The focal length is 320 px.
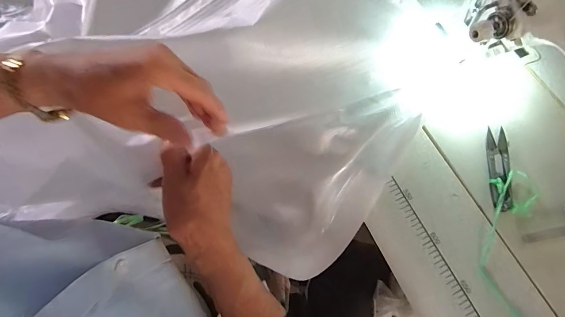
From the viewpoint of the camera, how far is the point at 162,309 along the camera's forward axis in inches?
9.85

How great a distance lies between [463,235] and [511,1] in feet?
0.719

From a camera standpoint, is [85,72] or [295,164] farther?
[295,164]

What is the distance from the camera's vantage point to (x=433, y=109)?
0.381 metres

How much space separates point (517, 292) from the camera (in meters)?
0.302

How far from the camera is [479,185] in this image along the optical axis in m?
0.352

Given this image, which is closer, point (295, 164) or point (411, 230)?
point (411, 230)

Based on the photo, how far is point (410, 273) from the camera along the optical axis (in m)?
0.324

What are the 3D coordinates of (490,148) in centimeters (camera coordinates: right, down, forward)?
(23.5, -1.2, 35.6)

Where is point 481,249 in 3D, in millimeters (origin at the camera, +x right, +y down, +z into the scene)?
(197, 90, 316)

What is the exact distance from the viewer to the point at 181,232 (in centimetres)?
26.6

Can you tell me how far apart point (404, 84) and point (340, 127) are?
0.100 metres

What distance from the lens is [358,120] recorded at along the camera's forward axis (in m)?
0.359

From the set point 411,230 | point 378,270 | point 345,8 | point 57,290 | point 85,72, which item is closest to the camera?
point 57,290

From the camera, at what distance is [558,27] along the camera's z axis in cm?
24.2

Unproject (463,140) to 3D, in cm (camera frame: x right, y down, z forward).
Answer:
(21.3, -2.2, 37.3)

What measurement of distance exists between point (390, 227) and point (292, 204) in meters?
0.138

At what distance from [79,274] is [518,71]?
1.654 ft

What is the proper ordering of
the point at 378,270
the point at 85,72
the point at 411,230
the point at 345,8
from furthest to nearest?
the point at 378,270 → the point at 345,8 → the point at 411,230 → the point at 85,72

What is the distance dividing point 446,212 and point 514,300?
9.5 cm

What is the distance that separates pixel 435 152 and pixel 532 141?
122 mm

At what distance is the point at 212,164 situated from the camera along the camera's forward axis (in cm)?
28.6

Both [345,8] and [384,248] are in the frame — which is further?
[345,8]
